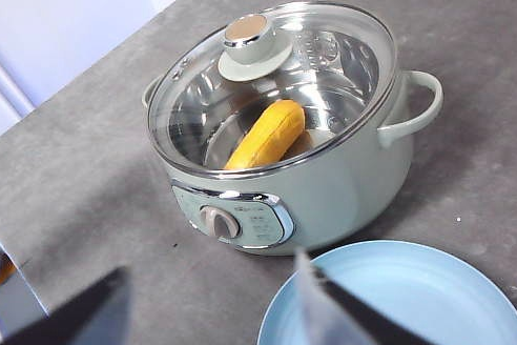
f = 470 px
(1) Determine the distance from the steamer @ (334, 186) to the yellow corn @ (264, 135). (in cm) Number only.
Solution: 11.3
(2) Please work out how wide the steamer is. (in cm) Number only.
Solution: 24.5
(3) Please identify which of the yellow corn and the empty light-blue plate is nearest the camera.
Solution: empty light-blue plate
